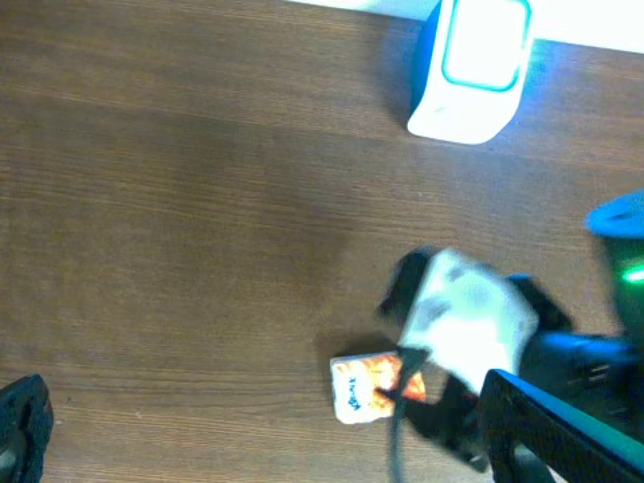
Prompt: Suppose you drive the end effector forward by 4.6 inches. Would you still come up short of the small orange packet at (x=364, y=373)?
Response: yes

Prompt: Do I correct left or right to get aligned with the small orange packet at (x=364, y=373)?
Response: right

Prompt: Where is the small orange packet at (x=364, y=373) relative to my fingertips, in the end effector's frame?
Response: 3.2 inches to the right, 7.5 inches down, 8.4 inches forward

